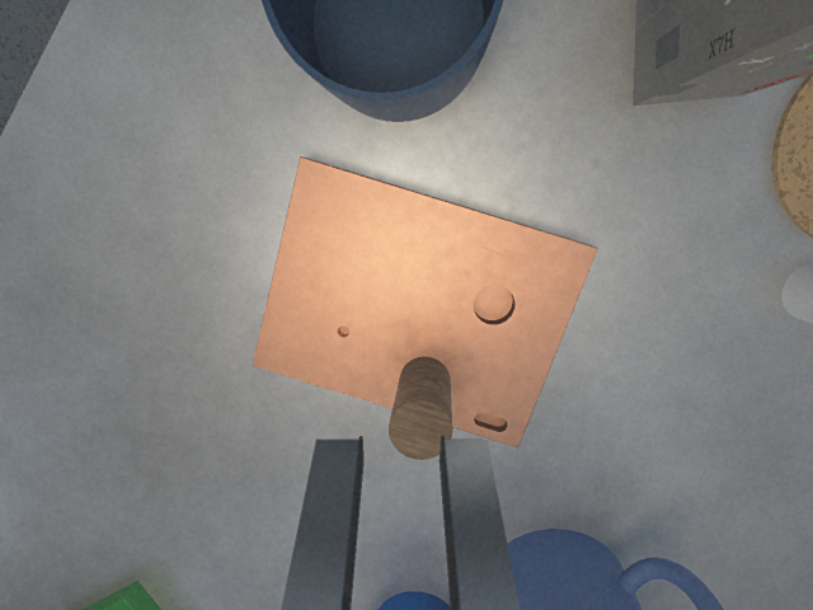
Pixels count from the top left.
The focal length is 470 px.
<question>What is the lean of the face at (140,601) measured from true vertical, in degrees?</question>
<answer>0 degrees</answer>
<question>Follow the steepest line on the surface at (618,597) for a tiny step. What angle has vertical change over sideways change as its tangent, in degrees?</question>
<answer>90 degrees</answer>
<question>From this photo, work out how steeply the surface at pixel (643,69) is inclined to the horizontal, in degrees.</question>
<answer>90 degrees</answer>
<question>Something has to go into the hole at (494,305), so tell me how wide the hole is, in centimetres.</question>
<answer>2.1 centimetres</answer>
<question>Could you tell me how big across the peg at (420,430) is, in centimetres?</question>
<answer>2.7 centimetres</answer>
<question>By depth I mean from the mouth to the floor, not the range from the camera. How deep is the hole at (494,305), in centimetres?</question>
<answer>0.9 centimetres</answer>
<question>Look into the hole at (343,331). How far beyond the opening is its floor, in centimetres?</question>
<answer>0.6 centimetres</answer>
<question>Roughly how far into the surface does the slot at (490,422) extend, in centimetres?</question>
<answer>0.6 centimetres</answer>
